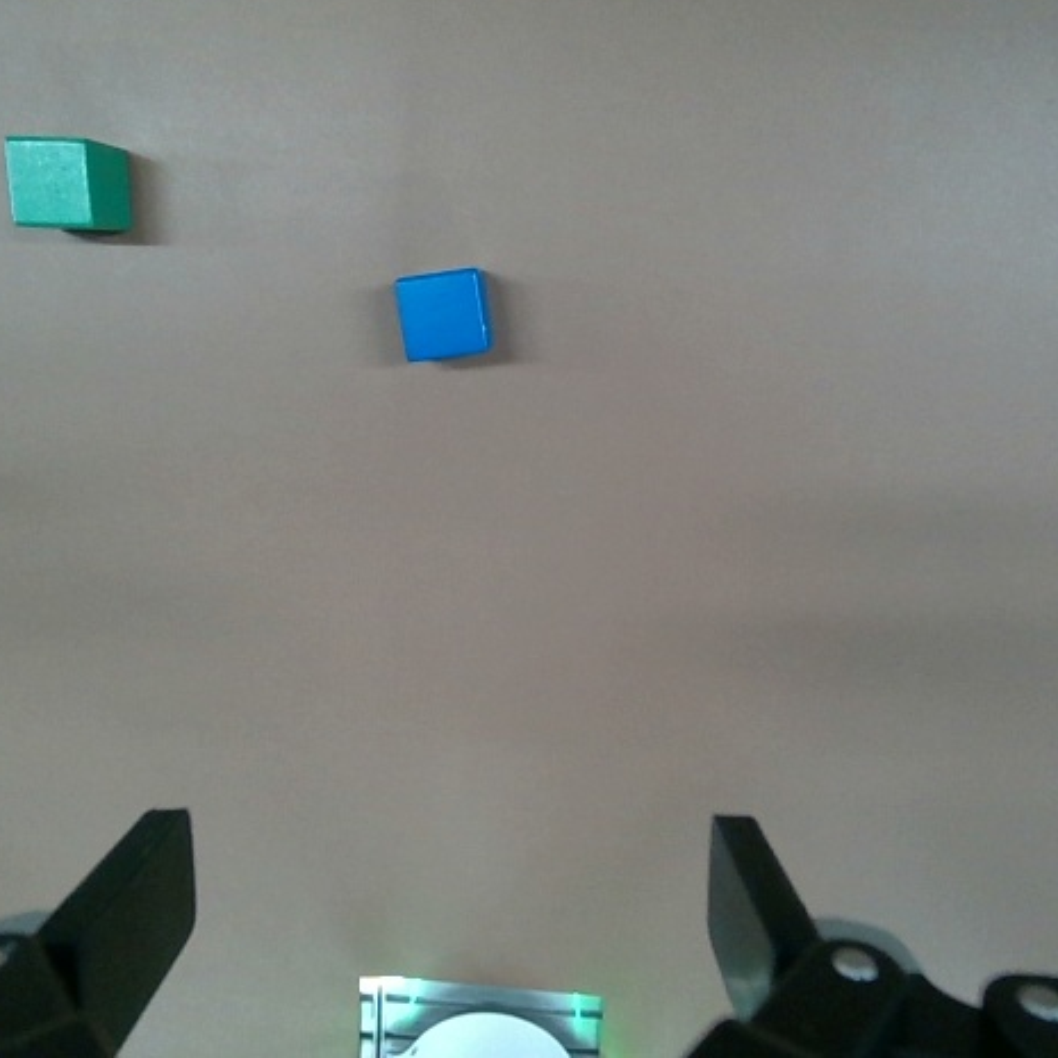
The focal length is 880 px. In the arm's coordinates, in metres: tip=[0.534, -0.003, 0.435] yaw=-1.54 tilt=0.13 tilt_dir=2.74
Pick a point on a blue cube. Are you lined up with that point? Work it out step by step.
Blue cube: at (440, 306)
Going straight down, the gripper lands at: (532, 452)
Error right in the picture ~ -0.052 m
Error up in the picture ~ 0.097 m
Picture right, in the arm's axes = (cos(yaw), sin(yaw)) = (cos(-1.54), sin(-1.54)) = (0.031, -1.000)
Picture up, in the arm's axes = (-sin(yaw), cos(yaw)) = (1.000, 0.031)
Move = error right * picture right + error up * picture up = -0.052 * (0.031, -1.000) + 0.097 * (1.000, 0.031) = (0.095, 0.055) m
Target = tip + move = (0.534, -0.003) + (0.095, 0.055) = (0.629, 0.052) m
Distance to move = sqrt(0.095**2 + 0.055**2) = 0.110 m
Lined up (within 0.02 m)? 0.110 >= 0.02, so no
